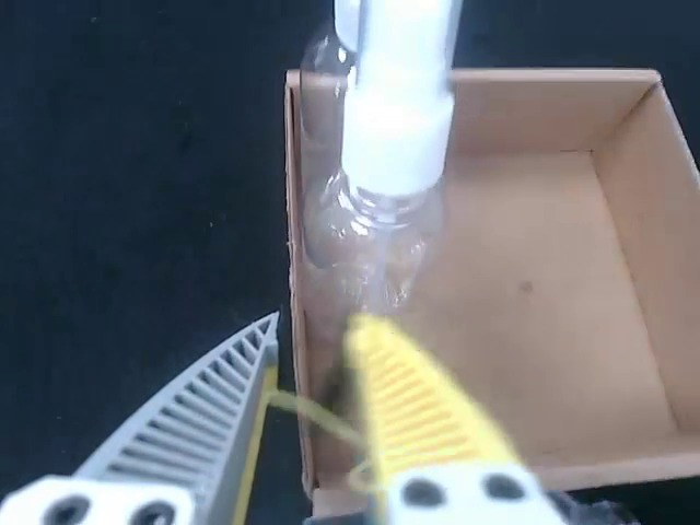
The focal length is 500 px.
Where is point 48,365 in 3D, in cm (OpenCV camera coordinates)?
(-11.5, 4.4, 19.9)

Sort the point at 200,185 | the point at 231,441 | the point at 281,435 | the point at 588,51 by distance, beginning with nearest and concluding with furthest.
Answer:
the point at 231,441
the point at 281,435
the point at 200,185
the point at 588,51

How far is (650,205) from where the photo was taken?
0.213 m

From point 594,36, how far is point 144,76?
251mm

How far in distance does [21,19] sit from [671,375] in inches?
14.19

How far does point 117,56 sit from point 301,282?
17.8 cm

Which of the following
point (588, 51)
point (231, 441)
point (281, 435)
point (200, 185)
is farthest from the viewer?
point (588, 51)

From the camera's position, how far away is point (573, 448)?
0.193 metres

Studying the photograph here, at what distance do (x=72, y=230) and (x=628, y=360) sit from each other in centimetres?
24.8

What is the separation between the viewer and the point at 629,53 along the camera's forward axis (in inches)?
11.22

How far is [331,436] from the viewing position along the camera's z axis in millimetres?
193

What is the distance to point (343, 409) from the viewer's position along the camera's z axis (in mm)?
197

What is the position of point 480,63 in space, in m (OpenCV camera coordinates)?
(0.079, -0.105, 0.273)

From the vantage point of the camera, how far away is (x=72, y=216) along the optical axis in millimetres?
224

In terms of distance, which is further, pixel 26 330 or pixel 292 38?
pixel 292 38

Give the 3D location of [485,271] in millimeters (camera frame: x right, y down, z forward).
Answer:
(67, 7, 225)

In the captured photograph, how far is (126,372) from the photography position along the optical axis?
7.86 inches

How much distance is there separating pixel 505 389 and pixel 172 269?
0.493 feet

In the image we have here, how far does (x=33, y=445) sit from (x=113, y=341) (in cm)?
4.6

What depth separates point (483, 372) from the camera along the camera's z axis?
20.8 centimetres

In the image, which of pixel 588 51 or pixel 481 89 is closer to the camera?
pixel 481 89

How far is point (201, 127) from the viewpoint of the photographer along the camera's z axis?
9.70 inches

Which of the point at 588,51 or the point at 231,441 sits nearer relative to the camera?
the point at 231,441
